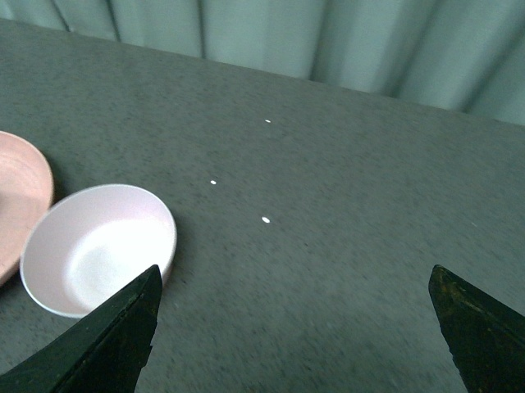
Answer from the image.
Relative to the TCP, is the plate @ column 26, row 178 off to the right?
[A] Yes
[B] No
B
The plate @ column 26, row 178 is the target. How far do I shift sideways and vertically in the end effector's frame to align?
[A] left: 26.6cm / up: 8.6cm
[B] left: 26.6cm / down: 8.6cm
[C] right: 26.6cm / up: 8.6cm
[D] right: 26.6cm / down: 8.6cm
B
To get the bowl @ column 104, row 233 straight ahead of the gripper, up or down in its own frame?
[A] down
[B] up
A
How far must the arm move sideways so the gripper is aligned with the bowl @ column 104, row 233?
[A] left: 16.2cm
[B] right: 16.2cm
A
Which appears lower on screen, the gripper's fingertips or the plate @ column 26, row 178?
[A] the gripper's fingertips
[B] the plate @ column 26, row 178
A
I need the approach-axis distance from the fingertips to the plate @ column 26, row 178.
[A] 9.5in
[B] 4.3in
A
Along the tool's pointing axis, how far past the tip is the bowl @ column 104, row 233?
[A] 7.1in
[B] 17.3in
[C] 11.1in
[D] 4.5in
A
